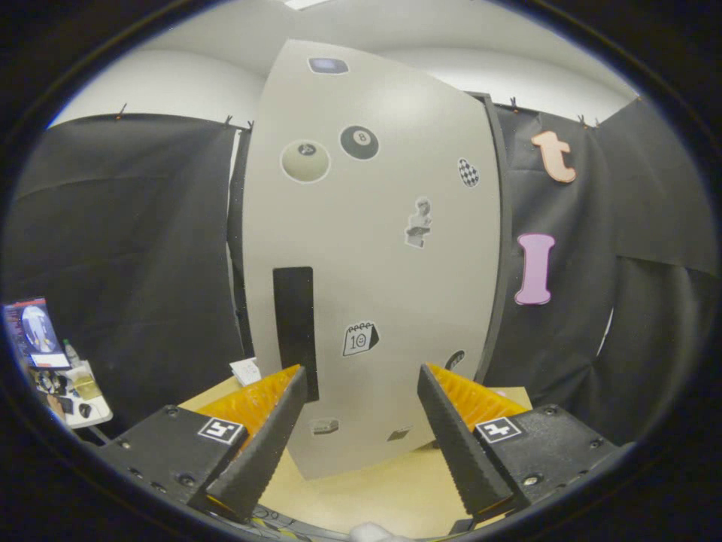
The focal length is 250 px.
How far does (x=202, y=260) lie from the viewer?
1015mm

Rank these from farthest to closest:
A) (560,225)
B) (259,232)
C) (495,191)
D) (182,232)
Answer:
(182,232) > (560,225) > (495,191) > (259,232)

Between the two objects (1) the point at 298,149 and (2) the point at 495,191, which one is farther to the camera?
(2) the point at 495,191

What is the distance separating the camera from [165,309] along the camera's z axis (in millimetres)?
883

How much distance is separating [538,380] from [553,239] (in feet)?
2.418

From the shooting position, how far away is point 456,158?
0.939 ft

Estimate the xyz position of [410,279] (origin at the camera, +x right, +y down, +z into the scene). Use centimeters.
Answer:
(5.5, 1.1, 27.4)

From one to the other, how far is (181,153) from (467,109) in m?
1.278

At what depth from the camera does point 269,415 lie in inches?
3.62

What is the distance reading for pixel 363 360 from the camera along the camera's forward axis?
26.1cm

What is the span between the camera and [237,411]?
89 millimetres

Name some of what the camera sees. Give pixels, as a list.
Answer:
- small cluttered white table (81,403)
- pale wooden table (386,489)

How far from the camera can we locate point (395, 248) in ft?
0.846

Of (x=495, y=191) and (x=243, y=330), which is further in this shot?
(x=243, y=330)

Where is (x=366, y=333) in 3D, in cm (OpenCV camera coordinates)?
(0.6, 7.6, 25.6)

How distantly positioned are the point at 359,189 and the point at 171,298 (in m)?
1.147

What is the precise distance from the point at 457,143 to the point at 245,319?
1262 millimetres

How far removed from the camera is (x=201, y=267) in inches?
39.98
